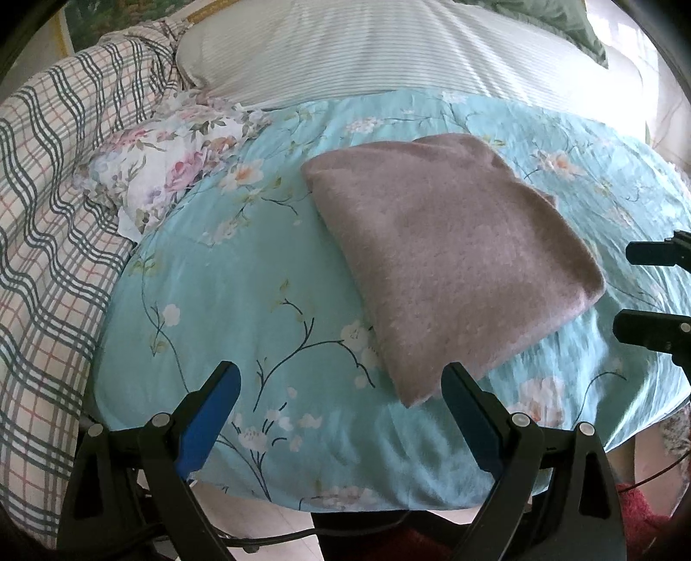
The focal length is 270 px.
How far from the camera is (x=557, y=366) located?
158mm

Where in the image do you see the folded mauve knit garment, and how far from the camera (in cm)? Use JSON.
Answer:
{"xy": [436, 255], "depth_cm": 19.4}

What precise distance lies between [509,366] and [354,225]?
0.17 meters

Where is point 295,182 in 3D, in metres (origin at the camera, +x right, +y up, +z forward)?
(-0.067, 0.162, 0.370)

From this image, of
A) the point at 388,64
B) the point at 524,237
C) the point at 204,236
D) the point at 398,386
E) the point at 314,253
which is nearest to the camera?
the point at 398,386

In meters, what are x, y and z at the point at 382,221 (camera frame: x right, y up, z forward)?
(0.036, 0.060, 0.221)

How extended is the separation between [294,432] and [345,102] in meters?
0.61

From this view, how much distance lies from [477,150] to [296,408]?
34.0cm

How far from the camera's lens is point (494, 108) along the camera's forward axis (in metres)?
0.42

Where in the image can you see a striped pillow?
(367,47)

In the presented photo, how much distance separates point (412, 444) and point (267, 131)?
0.60 m

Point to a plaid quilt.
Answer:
(47,225)

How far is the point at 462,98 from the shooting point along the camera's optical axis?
0.44 metres

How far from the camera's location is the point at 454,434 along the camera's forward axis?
15.5 cm

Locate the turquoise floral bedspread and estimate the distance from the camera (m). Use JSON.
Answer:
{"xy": [225, 294], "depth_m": 0.266}

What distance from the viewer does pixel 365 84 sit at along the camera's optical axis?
1.582 ft

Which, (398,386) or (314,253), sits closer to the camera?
(398,386)

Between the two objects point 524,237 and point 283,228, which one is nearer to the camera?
point 524,237

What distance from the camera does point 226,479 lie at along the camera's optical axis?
0.17 metres

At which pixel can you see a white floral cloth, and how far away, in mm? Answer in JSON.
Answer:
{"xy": [159, 172], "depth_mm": 378}

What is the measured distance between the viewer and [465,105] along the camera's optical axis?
429 mm

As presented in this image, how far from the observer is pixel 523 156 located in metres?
0.34
